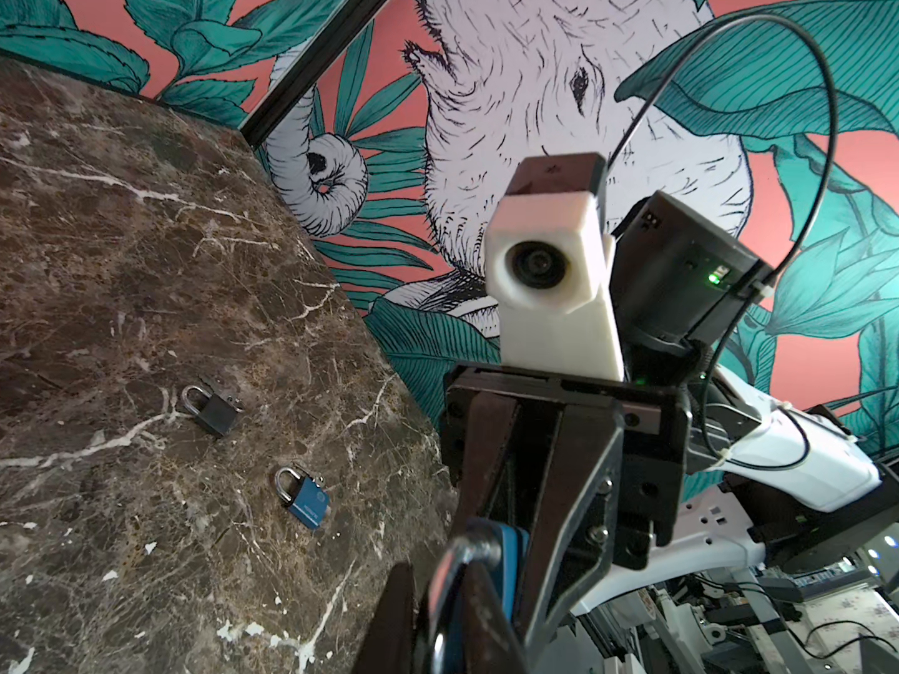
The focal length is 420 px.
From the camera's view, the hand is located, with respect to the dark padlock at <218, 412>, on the right.
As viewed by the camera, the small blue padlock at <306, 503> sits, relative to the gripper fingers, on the left.
